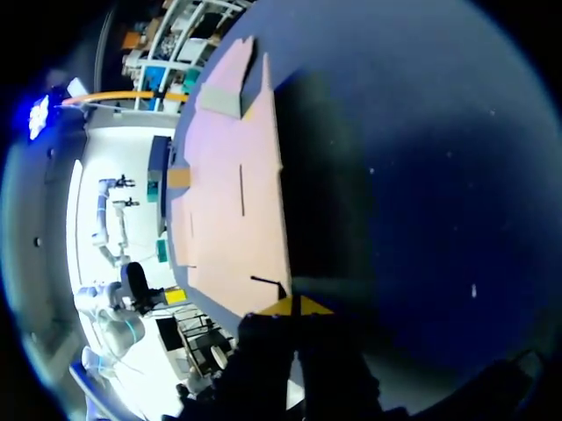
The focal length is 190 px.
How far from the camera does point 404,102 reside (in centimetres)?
5.4

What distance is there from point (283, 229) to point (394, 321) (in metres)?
0.078

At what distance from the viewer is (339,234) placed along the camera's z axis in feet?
0.272

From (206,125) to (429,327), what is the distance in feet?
1.063

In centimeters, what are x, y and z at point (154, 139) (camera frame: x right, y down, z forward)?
(-113.3, -70.5, 105.3)

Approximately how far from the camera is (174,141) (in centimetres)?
59.6

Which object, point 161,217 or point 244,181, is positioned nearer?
point 244,181

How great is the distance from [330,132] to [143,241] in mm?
3245

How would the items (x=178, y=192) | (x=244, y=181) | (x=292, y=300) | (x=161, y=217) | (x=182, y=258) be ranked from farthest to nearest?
(x=161, y=217) > (x=178, y=192) > (x=182, y=258) > (x=244, y=181) > (x=292, y=300)

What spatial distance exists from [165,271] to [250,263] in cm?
312.0

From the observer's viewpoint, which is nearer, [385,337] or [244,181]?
[385,337]

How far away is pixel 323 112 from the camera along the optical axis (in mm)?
84

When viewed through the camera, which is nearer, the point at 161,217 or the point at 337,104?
the point at 337,104

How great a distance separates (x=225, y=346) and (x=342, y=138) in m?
2.636

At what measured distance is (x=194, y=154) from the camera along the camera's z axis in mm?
271

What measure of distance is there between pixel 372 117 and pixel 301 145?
4.4 cm

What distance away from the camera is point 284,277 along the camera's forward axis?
0.351 ft

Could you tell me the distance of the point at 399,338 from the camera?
6.1 cm

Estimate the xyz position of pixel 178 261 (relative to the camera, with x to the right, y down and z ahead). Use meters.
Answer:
(-0.227, 0.072, 0.306)

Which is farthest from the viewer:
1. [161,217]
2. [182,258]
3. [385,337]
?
[161,217]

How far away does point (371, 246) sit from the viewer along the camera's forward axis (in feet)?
0.236

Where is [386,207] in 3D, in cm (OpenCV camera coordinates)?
(3.7, -0.7, 6.6)

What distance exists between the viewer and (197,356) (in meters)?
1.813
